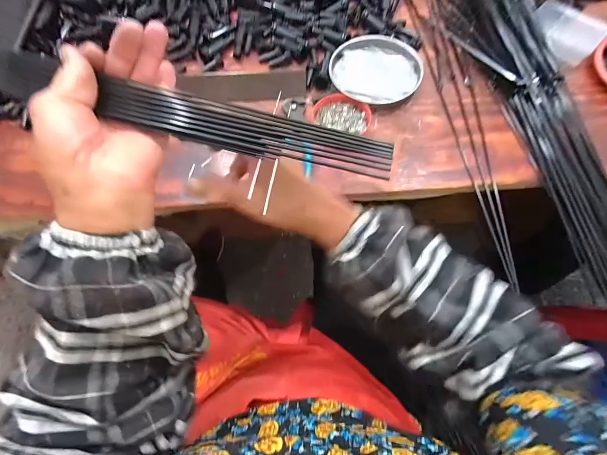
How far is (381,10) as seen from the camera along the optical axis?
49.8 cm

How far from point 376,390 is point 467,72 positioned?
0.477 meters

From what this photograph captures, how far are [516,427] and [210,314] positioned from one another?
1.586ft

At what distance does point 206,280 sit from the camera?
4.057ft

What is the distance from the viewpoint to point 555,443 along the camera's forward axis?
0.174m

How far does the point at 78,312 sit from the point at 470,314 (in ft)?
0.906

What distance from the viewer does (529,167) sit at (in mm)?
391

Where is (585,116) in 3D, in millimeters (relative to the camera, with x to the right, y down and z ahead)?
(402, -159, 426)

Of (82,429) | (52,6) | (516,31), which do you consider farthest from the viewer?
(52,6)

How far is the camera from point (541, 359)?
21.8 centimetres

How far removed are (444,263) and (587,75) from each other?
17.31 inches

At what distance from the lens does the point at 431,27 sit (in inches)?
19.58

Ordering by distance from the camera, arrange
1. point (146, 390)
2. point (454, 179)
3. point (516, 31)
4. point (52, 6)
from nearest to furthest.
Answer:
point (146, 390), point (454, 179), point (516, 31), point (52, 6)

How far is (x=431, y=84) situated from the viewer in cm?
44.9

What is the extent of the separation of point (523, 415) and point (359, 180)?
0.282 metres

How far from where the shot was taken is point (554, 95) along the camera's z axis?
0.397 metres

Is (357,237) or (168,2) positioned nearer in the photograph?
(357,237)

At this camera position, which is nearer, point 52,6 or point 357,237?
point 357,237

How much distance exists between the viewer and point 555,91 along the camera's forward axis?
15.72 inches

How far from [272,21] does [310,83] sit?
0.459 feet

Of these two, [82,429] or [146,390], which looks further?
[146,390]

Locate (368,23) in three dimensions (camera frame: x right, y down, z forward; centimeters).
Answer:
(10.9, -33.9, 49.7)

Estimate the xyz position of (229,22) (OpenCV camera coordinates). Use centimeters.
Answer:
(-12.5, -35.0, 50.8)
